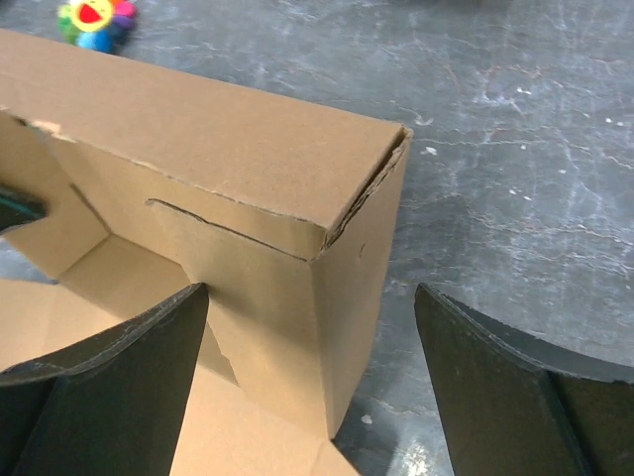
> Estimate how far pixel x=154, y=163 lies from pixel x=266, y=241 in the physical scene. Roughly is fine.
roughly 4 centimetres
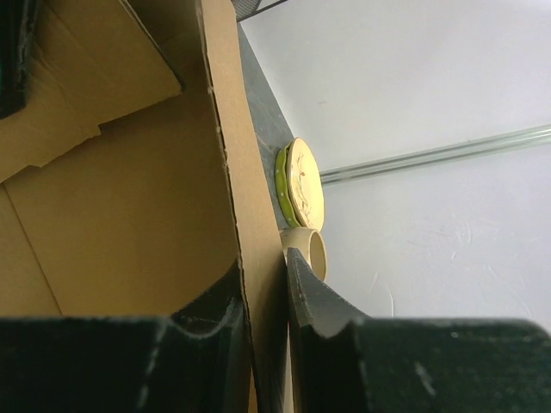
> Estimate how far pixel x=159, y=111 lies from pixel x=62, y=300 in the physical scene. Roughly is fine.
roughly 13 centimetres
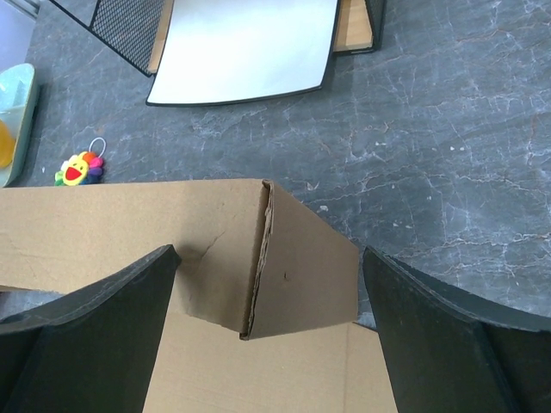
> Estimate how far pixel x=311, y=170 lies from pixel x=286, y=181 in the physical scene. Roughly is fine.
roughly 3 centimetres
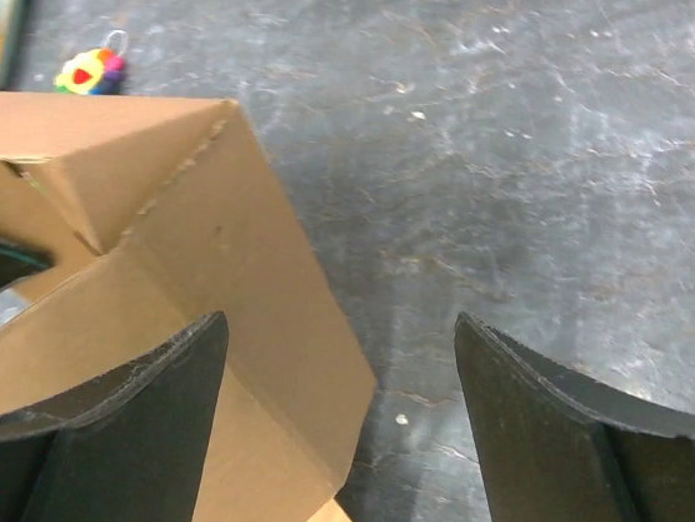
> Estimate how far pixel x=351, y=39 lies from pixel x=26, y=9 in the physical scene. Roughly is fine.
roughly 45 centimetres
